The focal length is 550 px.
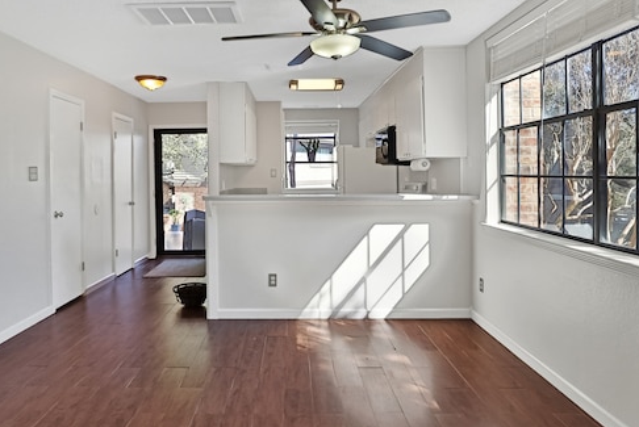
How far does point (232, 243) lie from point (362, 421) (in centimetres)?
227

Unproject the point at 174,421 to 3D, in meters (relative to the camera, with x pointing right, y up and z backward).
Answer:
(-0.72, -1.03, -2.61)

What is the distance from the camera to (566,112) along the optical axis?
3258mm

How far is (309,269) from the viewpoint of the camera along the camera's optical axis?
4.61 metres

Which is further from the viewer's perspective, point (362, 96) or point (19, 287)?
point (362, 96)

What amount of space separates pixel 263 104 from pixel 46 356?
4.94 meters

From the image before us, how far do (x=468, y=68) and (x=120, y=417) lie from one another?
3.71 meters

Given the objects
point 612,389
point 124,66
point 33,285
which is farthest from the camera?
point 124,66

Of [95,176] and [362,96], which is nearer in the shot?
[95,176]

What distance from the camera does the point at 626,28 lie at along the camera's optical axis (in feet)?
8.68

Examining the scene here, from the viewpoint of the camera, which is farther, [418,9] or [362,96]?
[362,96]

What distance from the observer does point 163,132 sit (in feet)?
26.6

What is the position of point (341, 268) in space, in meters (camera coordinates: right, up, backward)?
(0.18, -0.47, -4.62)

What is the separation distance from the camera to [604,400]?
8.74ft

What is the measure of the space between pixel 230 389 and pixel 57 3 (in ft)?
8.54

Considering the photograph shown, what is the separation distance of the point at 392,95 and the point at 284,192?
263cm

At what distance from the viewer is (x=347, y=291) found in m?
4.63

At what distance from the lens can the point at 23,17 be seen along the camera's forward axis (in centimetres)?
363

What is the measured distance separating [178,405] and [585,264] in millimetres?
2225

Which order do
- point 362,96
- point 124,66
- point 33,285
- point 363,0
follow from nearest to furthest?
1. point 363,0
2. point 33,285
3. point 124,66
4. point 362,96

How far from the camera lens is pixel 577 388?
2.90 metres

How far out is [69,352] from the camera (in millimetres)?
3652

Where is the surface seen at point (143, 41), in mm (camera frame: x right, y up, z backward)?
(-1404, 1373, -4322)
